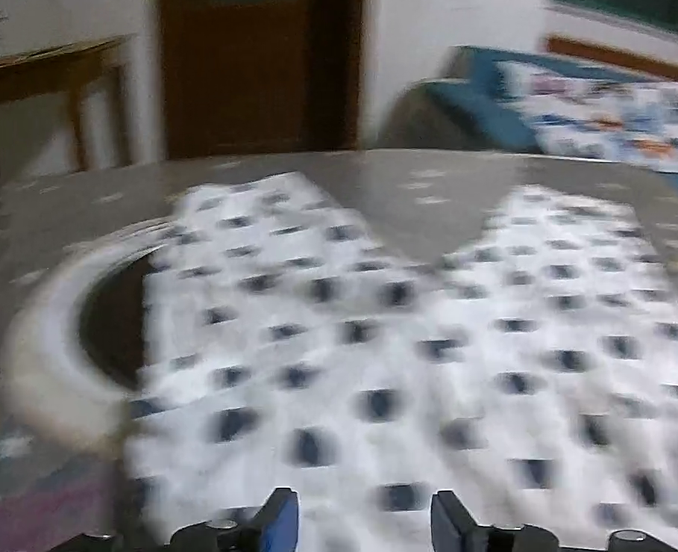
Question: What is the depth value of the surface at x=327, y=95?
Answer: 2430mm, roughly.

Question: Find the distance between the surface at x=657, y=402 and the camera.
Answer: It's roughly 282mm from the lens.

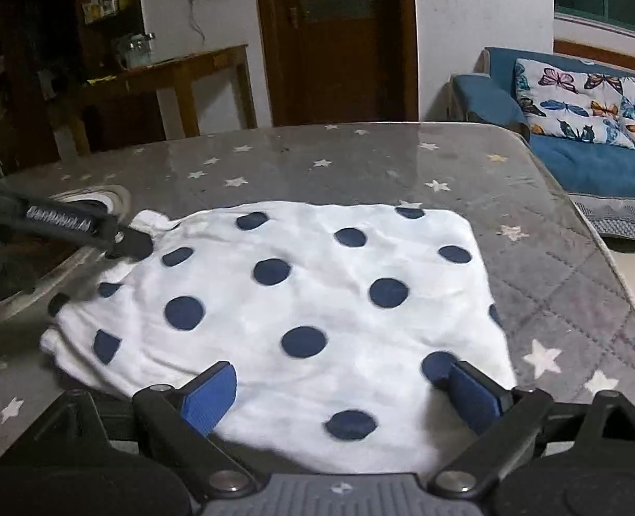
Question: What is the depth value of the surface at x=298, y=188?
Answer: 374mm, roughly.

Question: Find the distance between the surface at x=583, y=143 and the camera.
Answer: It's roughly 1361mm from the lens.

